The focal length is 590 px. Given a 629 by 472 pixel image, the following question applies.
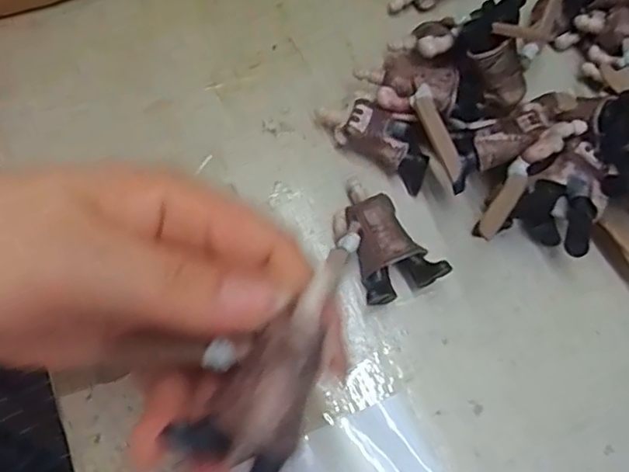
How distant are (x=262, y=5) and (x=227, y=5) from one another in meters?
0.019

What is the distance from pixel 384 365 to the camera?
258mm

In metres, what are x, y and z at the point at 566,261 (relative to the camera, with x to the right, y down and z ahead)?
(0.116, 0.012, 0.272)

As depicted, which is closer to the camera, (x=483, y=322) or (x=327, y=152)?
(x=483, y=322)

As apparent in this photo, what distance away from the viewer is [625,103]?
24.6cm

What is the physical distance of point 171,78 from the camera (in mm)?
304

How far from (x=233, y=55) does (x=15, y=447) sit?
278mm

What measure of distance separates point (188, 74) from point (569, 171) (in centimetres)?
19.0

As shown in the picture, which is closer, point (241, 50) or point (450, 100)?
point (450, 100)

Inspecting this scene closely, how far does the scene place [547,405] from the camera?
0.251m

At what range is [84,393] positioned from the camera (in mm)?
256

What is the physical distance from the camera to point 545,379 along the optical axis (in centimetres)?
25.5

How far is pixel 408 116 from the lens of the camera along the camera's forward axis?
0.894ft

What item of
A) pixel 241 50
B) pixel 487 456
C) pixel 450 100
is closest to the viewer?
pixel 487 456

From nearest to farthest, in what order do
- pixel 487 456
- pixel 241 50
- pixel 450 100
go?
pixel 487 456, pixel 450 100, pixel 241 50

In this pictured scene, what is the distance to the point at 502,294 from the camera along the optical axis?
266 millimetres

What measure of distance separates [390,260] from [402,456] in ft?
0.266

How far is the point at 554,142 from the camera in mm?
247

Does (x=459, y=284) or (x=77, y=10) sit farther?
(x=77, y=10)

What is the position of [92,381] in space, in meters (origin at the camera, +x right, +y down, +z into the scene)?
(-0.097, 0.064, 0.258)

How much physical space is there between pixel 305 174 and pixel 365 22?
0.092 metres

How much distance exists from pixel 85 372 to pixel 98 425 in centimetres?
2.3

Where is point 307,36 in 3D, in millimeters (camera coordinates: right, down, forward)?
(-4, -106, 314)
